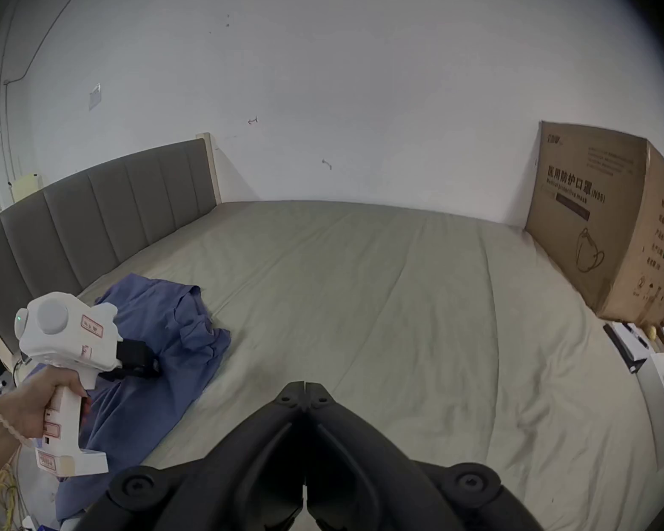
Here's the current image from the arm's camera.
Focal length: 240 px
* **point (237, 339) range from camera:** 0.359 m
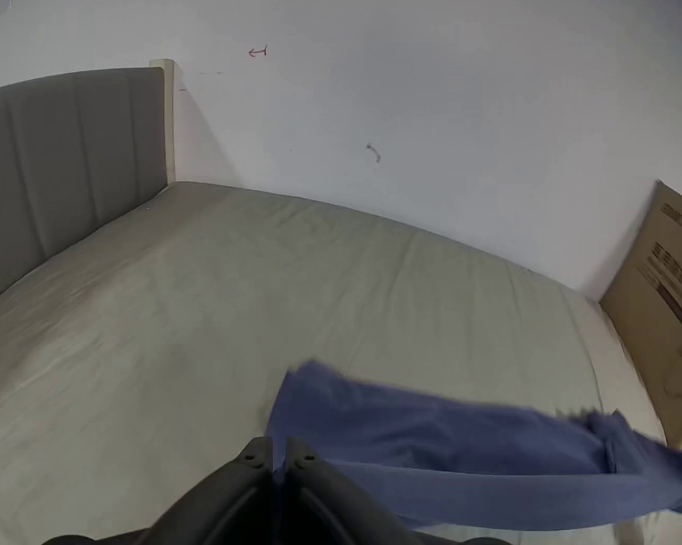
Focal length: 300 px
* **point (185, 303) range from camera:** 0.381 m
